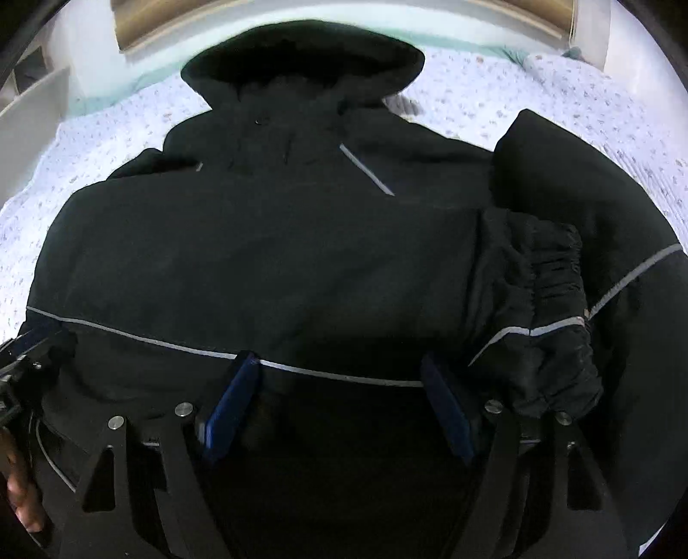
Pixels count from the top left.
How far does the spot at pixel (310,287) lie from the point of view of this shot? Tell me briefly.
I'd say 0.106 m.
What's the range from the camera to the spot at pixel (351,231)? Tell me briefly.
About 0.113 m from the camera.
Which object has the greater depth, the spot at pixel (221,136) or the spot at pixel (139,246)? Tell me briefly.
Probably the spot at pixel (221,136).
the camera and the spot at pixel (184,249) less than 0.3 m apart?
yep
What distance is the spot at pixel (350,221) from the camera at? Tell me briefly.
0.115 m.
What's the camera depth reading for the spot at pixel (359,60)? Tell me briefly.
It's 0.209 m away.
